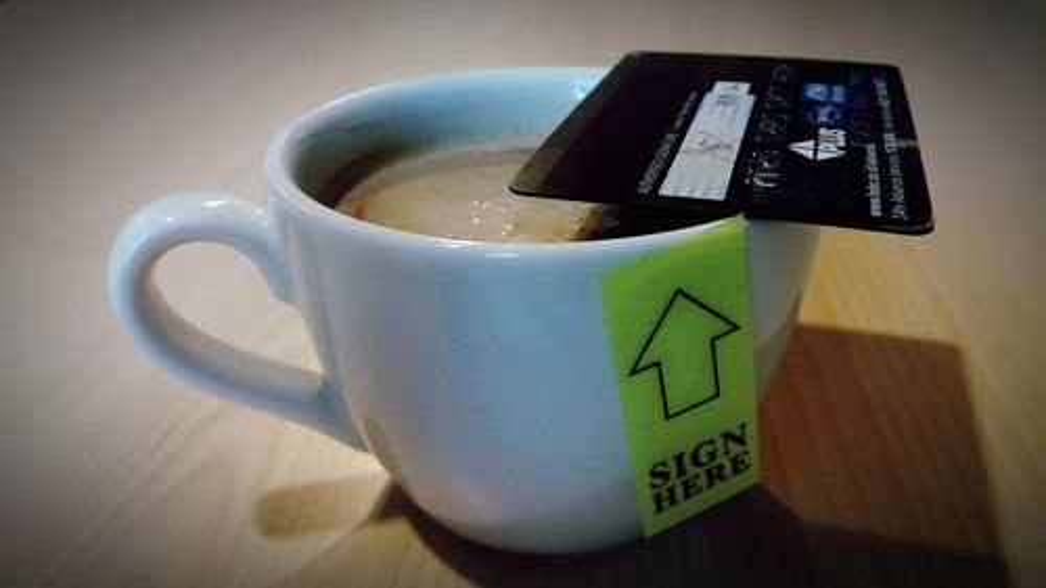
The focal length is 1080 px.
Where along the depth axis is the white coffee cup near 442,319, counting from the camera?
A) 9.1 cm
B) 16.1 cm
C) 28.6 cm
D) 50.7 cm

B

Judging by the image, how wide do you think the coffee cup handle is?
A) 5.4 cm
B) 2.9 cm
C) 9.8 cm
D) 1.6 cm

B

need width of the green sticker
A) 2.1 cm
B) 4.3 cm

A

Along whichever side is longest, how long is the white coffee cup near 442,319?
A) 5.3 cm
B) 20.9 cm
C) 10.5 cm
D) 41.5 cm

C

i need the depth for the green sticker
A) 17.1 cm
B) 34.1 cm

A

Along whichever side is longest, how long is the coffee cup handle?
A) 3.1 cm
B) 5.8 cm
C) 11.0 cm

B

